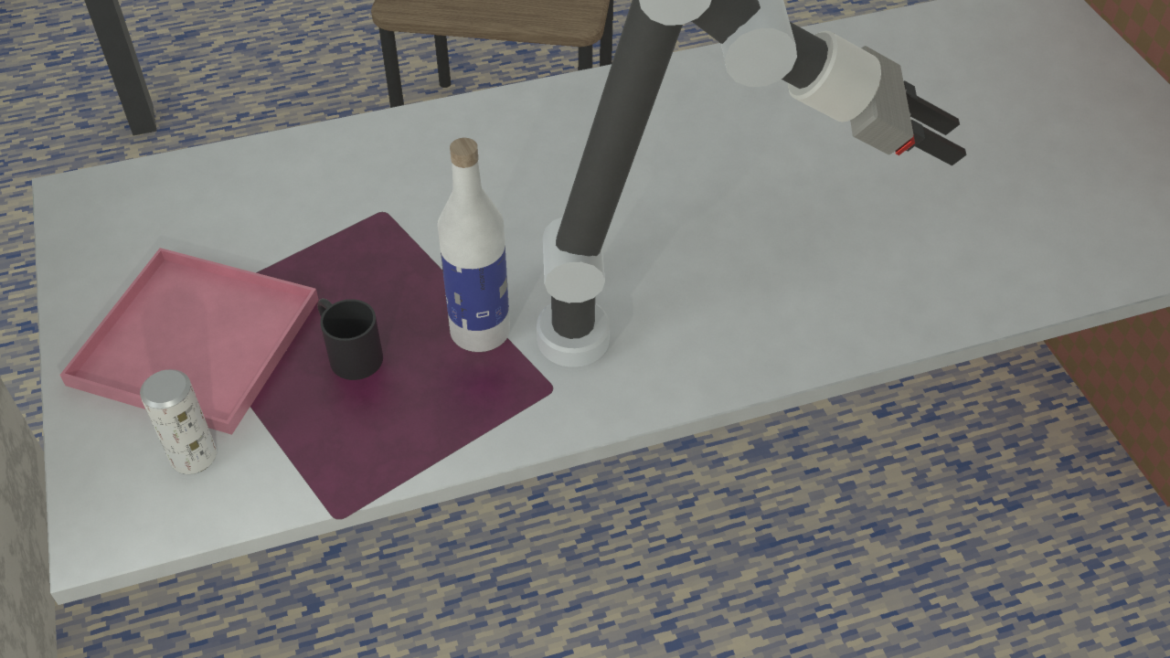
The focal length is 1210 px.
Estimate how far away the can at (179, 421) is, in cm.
123.4
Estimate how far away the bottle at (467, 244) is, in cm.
140.2
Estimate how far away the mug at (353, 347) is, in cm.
148.2
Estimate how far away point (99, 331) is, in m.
1.495
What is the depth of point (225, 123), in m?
2.752
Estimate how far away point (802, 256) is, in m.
1.614
